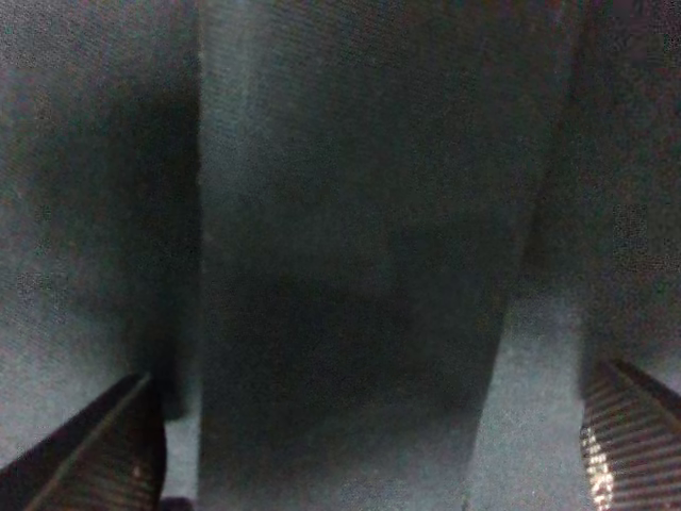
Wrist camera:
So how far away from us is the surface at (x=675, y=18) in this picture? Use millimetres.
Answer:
107 millimetres.
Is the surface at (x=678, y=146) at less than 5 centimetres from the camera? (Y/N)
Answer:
N.
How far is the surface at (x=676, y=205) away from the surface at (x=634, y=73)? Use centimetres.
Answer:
2.6 centimetres.
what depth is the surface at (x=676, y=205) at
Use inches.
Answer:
4.7 inches.
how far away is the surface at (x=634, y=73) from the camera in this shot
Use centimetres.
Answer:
11.0 centimetres.
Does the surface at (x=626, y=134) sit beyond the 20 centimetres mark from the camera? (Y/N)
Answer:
N.
